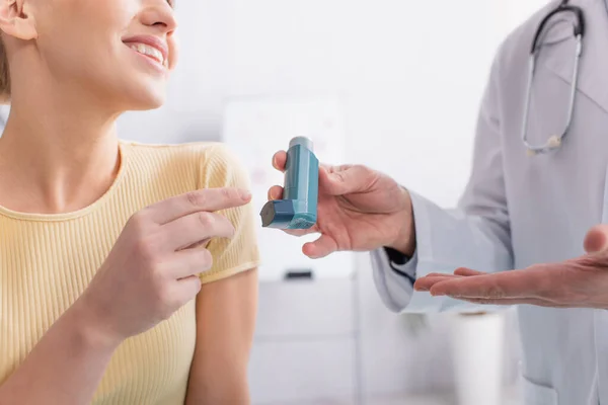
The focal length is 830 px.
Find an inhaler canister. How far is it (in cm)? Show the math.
Position in the image: (296, 189)
Endpoints: (286, 228), (308, 139)
Size in pixels = √((308 − 286)² + (228 − 139)²) = 92 px
True size ≈ 8.6 cm
Depth = focal length × true size ÷ size in pixels = 830 × 8.6 ÷ 92 = 77.6 cm
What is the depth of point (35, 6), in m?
0.85
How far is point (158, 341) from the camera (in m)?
0.85
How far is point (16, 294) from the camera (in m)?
0.81
